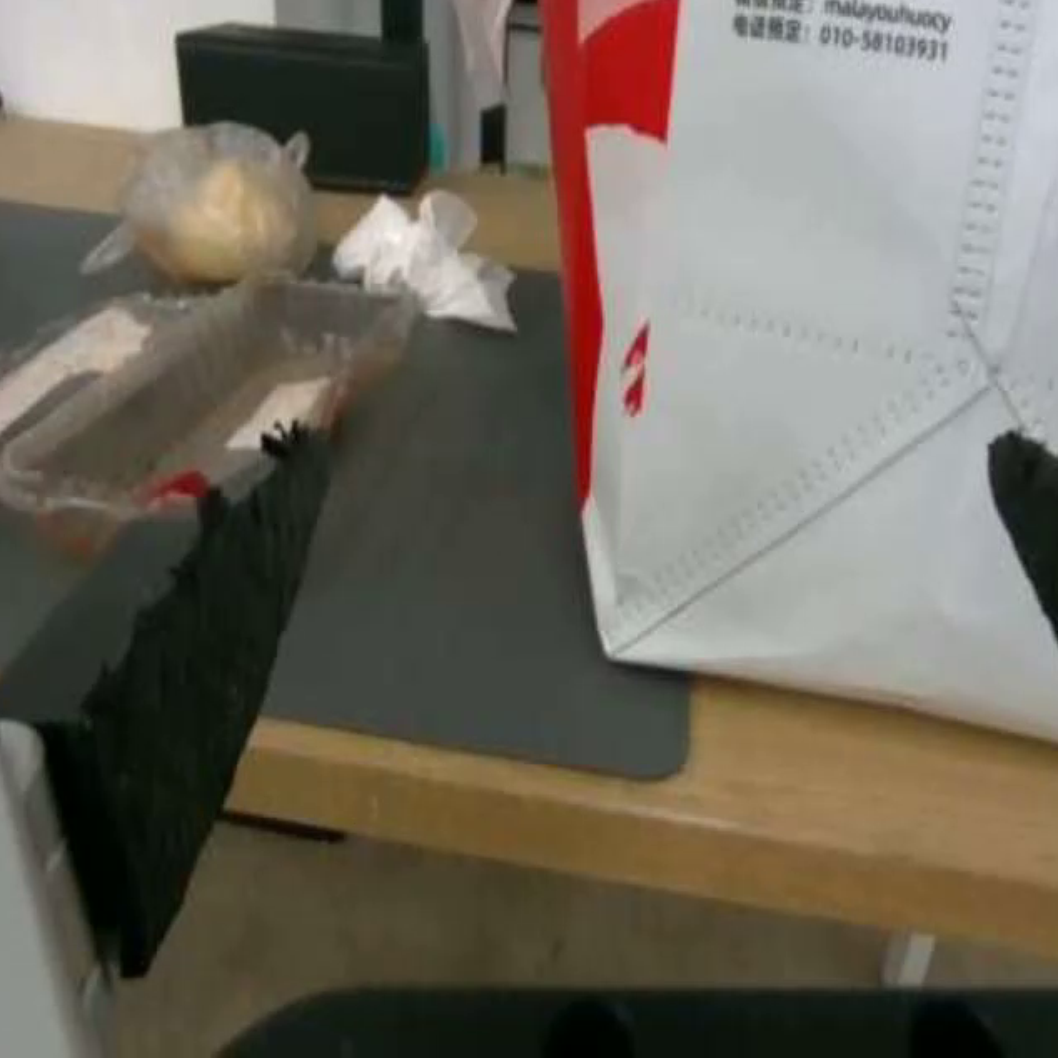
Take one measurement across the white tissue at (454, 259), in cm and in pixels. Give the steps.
Actual span ≈ 10.5 cm
Edges: (361, 219), (508, 283)
Span in pixels = sqrt((508 - 361)^2 + (283 - 219)^2) = 160 px
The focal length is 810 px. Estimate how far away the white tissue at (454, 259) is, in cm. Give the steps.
Distance from the camera = focal length * actual span / span in pixels = 810 * 10.5 / 160 = 53.2 cm
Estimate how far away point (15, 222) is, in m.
0.591
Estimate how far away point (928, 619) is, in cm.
26.0
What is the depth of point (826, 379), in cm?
24.1
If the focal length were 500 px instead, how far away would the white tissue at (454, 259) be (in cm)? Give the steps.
Distance from the camera = focal length * actual span / span in pixels = 500 * 10.5 / 160 = 32.8 cm
